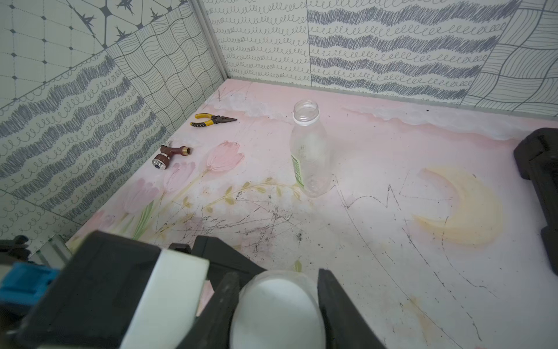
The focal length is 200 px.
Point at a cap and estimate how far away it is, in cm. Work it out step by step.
Pixel: (277, 314)
Endpoints: (235, 309), (319, 309)
Span in pixels = 319 - 235 = 84 px
True span: about 3.5 cm
Depth = focal length * true span / span in pixels = 200 * 3.5 / 84 = 8.3 cm
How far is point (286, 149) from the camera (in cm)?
52.4
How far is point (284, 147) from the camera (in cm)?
53.0
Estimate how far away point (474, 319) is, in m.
0.271
